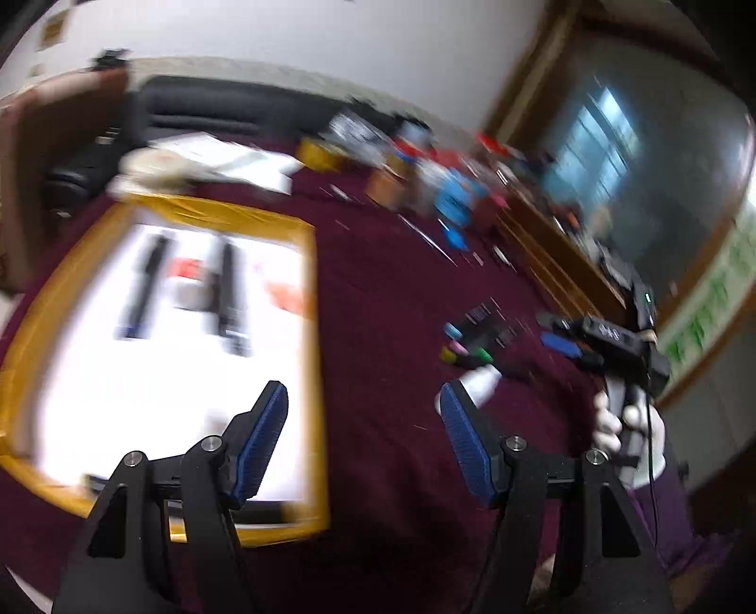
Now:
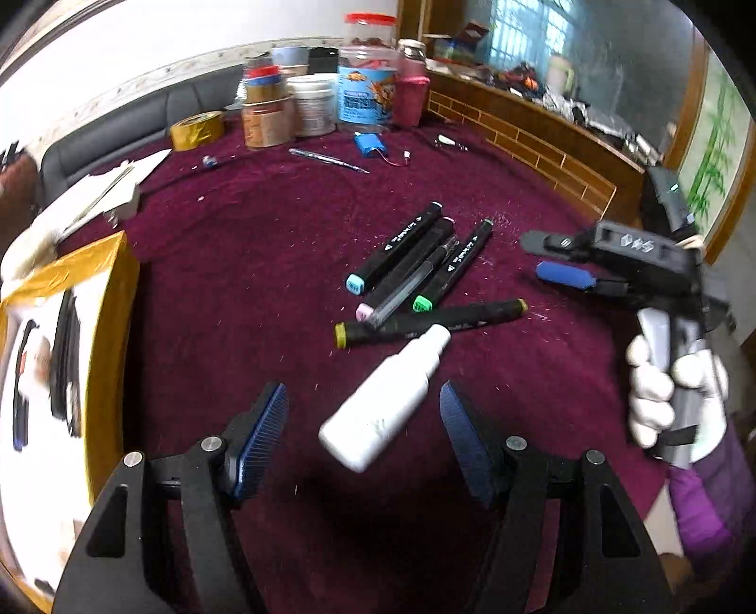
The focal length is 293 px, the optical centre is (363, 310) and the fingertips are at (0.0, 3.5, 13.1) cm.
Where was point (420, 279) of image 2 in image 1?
[485, 340]
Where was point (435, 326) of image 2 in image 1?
[493, 367]
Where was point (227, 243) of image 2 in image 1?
[367, 269]
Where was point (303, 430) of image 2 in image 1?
[425, 397]
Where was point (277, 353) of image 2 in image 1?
[407, 351]
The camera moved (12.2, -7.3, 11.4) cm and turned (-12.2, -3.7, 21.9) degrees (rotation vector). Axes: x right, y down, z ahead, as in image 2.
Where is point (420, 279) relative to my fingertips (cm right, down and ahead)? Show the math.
Same point in image 1: (485, 340)
Lens distortion: too large to triangulate
Estimated depth ≈ 21.5 cm
Right of the camera = (x − centre x) × depth ÷ focal length = (420 − 363) × 21.5 ÷ 293 = 4.2 cm
Down from the camera = (y − centre y) × depth ÷ focal length = (279 − 310) × 21.5 ÷ 293 = -2.3 cm
From the fingertips = (right, down, depth) − fingertips = (4.2, -2.3, 21.5) − (0.0, 3.5, 13.1) = (4.2, -5.8, 8.4) cm
Between the fingers? no
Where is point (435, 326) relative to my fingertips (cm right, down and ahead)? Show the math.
Same point in image 1: (493, 367)
Lens distortion: too large to triangulate
Estimated depth ≈ 18.9 cm
Right of the camera ≈ 4.8 cm
Down from the camera ≈ 1.0 cm
From the fingertips = (right, down, depth) − fingertips = (4.8, 1.0, 18.9) − (0.0, 3.5, 13.1) = (4.8, -2.5, 5.8) cm
Between the fingers? no
